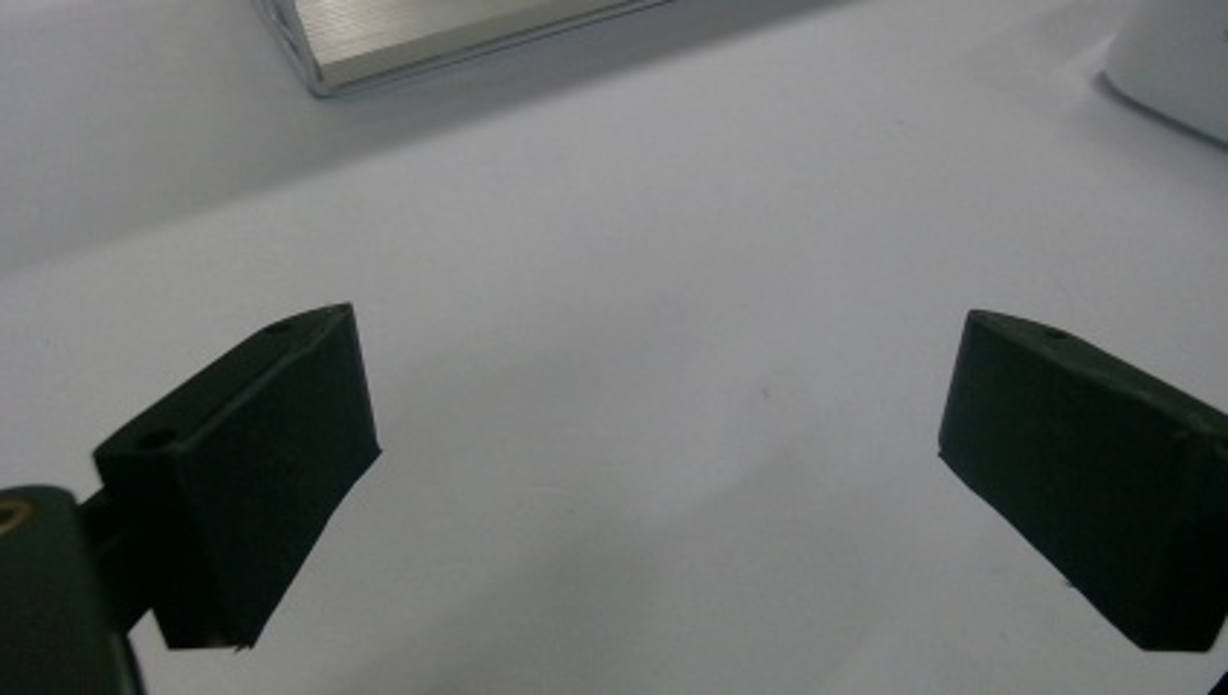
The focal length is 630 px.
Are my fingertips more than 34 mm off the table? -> yep
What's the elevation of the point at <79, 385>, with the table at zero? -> 0 mm
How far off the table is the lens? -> 141 mm
